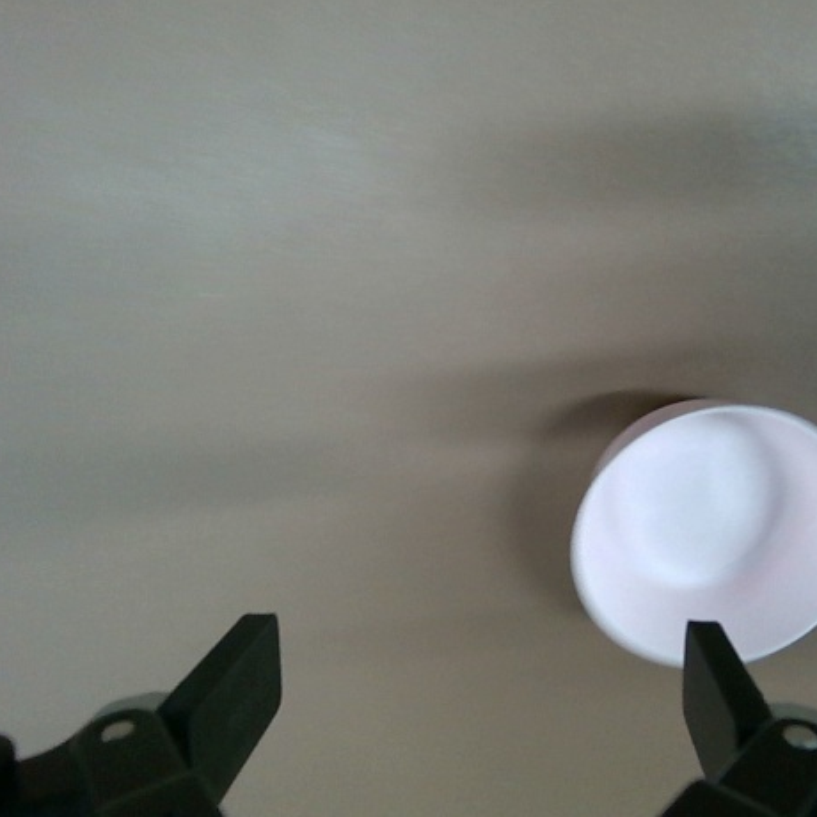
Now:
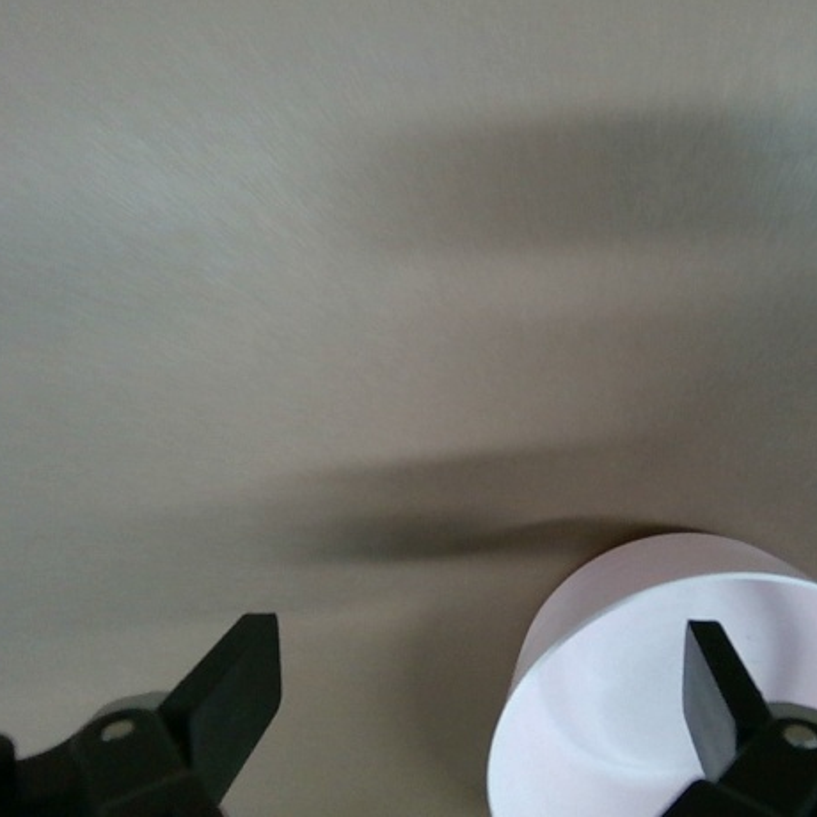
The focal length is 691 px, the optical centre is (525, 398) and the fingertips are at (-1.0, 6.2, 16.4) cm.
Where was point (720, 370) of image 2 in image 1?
[724, 288]
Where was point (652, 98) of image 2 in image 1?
[675, 103]
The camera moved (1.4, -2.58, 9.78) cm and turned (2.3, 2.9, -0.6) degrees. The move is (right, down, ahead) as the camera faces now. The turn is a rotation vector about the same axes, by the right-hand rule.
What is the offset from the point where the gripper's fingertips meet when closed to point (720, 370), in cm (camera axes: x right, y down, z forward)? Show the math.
Match in image 1: (724, 288)
Lens distortion: small
Without the rotation = (724, 288) rotated by (-2.3, -2.9, 0.6) degrees = (687, 319)
Parallax in y = 319 - 370 = -51 px
Pixels from centre = 319 - 398 = -79 px
Depth = (focal length * move down - pixels from centre * move ahead) / parallax = (691 * (-2.58) - (-79) * 9.78) / (-51) = (-1782.78 - (-772.62)) / (-51) = -1010.16 / (-51) = 19.8 cm
Right of the camera = (x - centre x) * depth / focal length = (720 - 525) * 19.8 / 691 = 5.6 cm
Down from the camera = (y - centre y) * depth / focal length = (370 - 398) * 19.8 / 691 = -0.8 cm
From the fingertips = (right, down, depth) - fingertips = (5.6, -0.8, 19.8) - (-1.0, 6.2, 16.4) = (6.6, -7.0, 3.4) cm
Between the fingers? no
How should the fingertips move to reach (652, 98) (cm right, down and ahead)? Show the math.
Match in image 1: (675, 103)
Lens distortion: small
Without the rotation = (675, 103) rotated by (-2.3, -2.9, 0.6) degrees = (640, 139)
Parallax in y = 139 - 98 = 41 px
Pixels from centre = 139 - 398 = -259 px
Depth = (focal length * move down - pixels from centre * move ahead) / parallax = (691 * (-2.58) - (-259) * 9.78) / 41 = (-1782.78 - (-2533.02)) / 41 = 750.24 / 41 = 18.3 cm
Right of the camera = (x - centre x) * depth / focal length = (652 - 525) * 18.3 / 691 = 3.4 cm
Down from the camera = (y - centre y) * depth / focal length = (98 - 398) * 18.3 / 691 = -7.9 cm
From the fingertips = (right, down, depth) - fingertips = (3.4, -7.9, 18.3) - (-1.0, 6.2, 16.4) = (4.4, -14.1, 1.9) cm
Between the fingers? no
